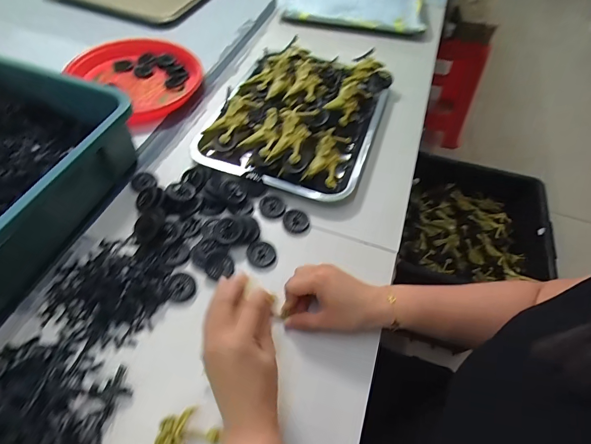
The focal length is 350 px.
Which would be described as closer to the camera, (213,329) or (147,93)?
(213,329)

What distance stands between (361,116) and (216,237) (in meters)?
0.33

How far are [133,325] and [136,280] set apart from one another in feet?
0.16

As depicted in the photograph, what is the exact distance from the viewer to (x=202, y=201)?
47.4 centimetres

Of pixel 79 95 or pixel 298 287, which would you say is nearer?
pixel 298 287

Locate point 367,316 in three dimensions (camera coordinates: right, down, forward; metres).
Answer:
(0.077, 0.100, 0.370)

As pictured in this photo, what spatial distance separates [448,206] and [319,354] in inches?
29.61

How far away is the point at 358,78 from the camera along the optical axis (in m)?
0.62

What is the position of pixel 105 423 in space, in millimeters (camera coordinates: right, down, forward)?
(-178, 188, 324)

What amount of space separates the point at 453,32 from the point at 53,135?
4.043 feet

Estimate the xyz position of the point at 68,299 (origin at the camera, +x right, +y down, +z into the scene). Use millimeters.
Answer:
(-259, 89, 397)

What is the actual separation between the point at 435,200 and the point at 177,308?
2.760ft

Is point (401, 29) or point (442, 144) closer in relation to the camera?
point (401, 29)

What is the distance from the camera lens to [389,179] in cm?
87.1

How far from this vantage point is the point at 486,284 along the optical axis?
1.315 feet

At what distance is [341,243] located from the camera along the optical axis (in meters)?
0.48

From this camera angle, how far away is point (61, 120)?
1.689 feet

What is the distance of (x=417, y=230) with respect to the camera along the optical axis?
0.96m

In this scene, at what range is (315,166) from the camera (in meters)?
0.51

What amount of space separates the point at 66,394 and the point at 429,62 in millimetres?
913

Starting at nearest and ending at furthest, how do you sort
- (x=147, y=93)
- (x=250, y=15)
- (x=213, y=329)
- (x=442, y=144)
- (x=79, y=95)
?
(x=213, y=329) < (x=79, y=95) < (x=147, y=93) < (x=250, y=15) < (x=442, y=144)

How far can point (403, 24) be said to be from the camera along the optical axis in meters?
0.72

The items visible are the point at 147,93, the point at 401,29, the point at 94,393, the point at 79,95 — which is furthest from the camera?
the point at 401,29
